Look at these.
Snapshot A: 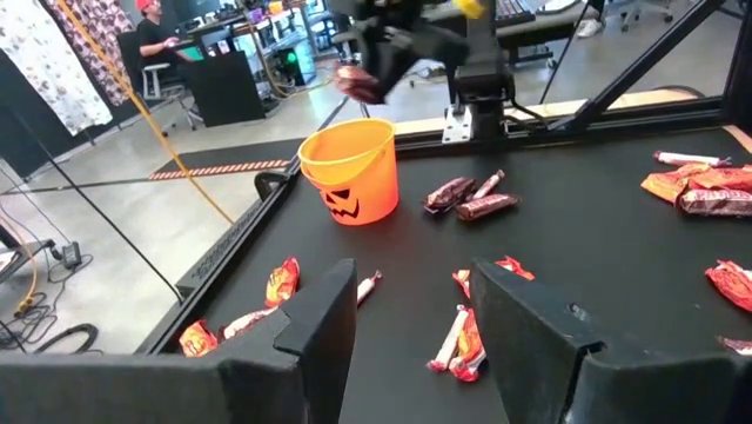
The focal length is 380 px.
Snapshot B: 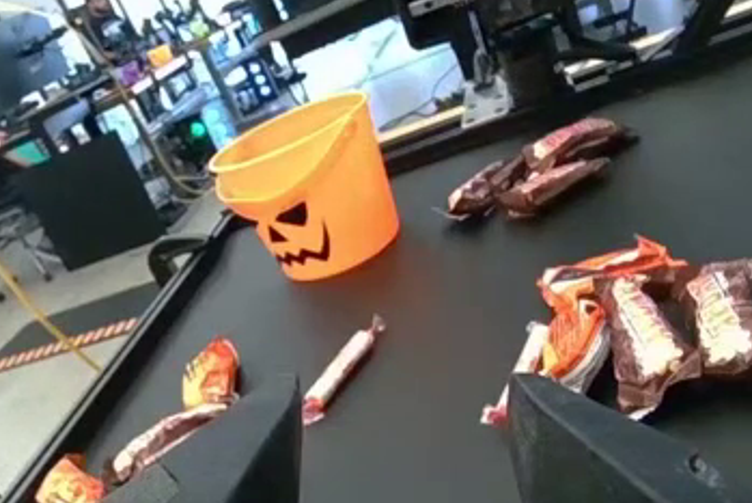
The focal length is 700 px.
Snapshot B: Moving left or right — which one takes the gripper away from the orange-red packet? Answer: Right.
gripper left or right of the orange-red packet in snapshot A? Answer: Right.
